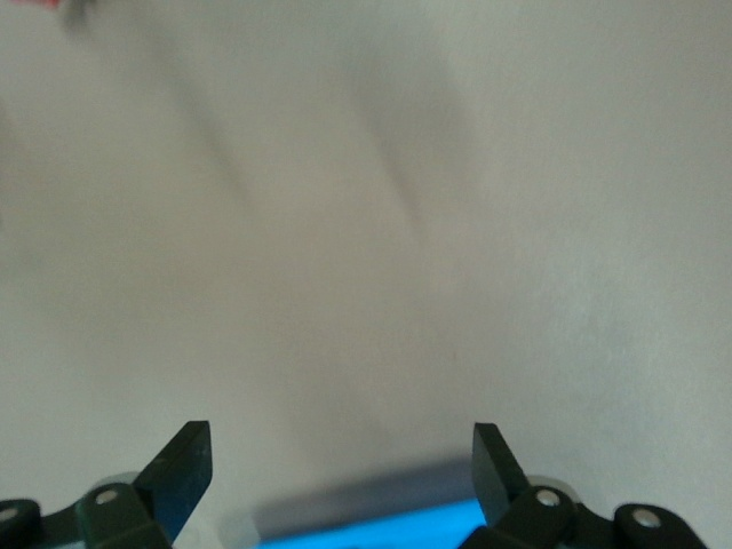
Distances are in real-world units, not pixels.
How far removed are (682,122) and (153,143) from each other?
286 millimetres

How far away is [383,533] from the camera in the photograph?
29.6 centimetres

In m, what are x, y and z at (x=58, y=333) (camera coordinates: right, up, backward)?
(-0.239, -0.042, -0.338)

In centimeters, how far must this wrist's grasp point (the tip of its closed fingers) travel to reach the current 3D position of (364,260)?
12.6

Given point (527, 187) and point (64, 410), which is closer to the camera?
point (527, 187)

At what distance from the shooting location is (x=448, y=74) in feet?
0.728

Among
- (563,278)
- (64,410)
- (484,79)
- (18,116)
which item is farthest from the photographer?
(64,410)

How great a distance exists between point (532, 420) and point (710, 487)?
113 mm

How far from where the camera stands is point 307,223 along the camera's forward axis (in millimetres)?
266

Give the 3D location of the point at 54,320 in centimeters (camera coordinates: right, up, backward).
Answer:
(-24.1, -3.2, -33.5)

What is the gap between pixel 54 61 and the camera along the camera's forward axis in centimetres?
26.4

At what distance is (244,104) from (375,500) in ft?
0.939

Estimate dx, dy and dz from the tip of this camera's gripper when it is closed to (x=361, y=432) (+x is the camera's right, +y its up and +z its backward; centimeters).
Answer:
(0.5, -4.5, -14.6)

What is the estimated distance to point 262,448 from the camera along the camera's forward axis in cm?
33.5

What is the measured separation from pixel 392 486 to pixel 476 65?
0.916 feet

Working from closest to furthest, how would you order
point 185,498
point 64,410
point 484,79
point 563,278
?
point 185,498
point 484,79
point 563,278
point 64,410

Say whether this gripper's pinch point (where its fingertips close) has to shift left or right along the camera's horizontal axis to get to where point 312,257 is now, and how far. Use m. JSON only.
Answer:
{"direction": "left", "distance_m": 0.025}

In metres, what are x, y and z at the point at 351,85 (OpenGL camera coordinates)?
(-0.010, 0.103, -0.233)

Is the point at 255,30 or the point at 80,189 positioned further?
the point at 80,189

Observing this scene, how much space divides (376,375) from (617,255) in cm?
15.9

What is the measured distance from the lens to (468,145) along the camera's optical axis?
0.231 metres

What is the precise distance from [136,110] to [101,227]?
85 millimetres

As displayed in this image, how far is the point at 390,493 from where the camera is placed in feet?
1.064

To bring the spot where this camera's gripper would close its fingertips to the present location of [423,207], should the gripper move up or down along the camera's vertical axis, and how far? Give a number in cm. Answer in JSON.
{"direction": "up", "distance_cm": 10.2}

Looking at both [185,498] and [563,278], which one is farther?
[563,278]

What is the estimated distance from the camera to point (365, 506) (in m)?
0.334

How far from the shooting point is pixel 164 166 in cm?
27.2
